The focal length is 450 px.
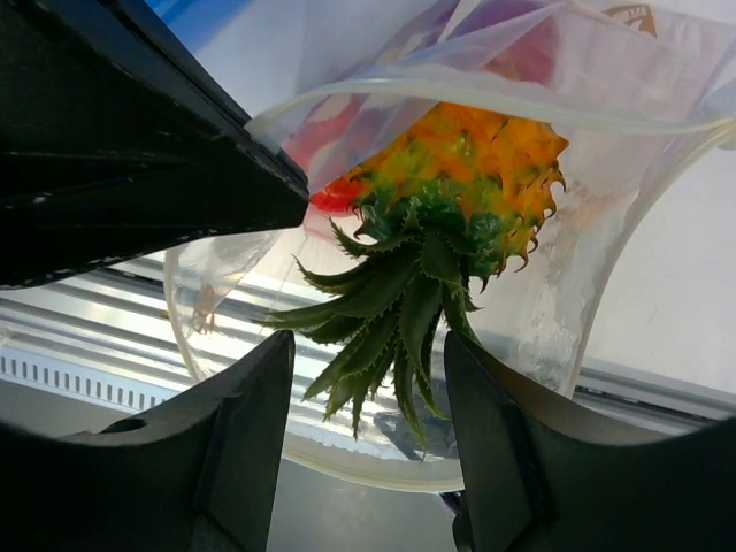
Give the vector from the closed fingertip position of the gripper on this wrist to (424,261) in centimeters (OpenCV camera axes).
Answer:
(2.3, -2.7, 3.1)

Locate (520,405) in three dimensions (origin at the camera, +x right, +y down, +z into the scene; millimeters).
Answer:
(28, 23, 84)

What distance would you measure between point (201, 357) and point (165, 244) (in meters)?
0.316

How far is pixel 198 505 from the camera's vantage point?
6.9cm

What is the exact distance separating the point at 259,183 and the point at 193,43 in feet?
0.905

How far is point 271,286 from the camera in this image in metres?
0.376

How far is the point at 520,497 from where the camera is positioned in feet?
0.245

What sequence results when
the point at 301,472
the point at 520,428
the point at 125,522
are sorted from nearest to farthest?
the point at 125,522, the point at 520,428, the point at 301,472

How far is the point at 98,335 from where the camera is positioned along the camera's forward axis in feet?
1.336

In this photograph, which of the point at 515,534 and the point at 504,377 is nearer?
the point at 515,534

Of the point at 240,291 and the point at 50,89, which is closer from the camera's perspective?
the point at 50,89

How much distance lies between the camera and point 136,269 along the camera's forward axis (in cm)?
38.5

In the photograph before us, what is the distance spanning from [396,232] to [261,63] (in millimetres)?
205

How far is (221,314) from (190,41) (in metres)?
0.212

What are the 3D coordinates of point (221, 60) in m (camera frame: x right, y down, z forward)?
(-0.110, -0.161, 0.325)

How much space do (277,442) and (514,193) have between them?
141mm

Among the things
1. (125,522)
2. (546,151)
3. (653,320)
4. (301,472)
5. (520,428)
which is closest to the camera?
(125,522)

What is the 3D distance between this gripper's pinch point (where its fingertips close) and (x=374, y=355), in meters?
0.038

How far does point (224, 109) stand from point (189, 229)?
0.104ft

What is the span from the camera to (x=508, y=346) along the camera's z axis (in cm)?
37.2

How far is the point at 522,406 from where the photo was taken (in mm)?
83

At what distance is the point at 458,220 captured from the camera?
0.644ft

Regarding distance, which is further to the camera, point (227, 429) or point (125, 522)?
point (227, 429)

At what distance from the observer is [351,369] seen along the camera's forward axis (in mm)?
186

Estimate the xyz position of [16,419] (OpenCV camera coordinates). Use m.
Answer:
(-0.358, 0.139, 0.448)

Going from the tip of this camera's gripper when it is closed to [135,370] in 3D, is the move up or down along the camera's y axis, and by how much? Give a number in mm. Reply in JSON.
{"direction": "down", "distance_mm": 64}

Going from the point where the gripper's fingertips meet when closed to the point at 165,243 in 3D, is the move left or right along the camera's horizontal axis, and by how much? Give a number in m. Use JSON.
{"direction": "left", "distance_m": 0.051}
